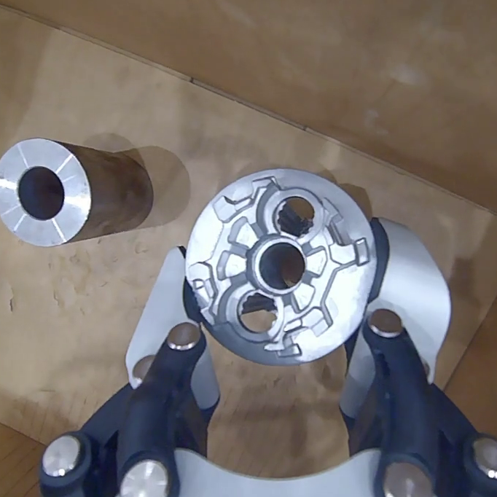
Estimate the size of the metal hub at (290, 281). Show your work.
Real size ≈ 5.5 cm
Endpoints: (246, 176), (322, 356)
Size in pixels = √((322 - 246)² + (356 - 176)²) = 195 px
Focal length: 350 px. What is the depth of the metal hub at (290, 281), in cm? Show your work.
Distance from the camera = focal length × real size / size in pixels = 350 × 5.5 / 195 = 9.9 cm
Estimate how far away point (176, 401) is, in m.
0.074
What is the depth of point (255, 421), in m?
0.182
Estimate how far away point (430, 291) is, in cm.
9.3
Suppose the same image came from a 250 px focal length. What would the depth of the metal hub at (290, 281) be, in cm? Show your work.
Distance from the camera = focal length × real size / size in pixels = 250 × 5.5 / 195 = 7.1 cm
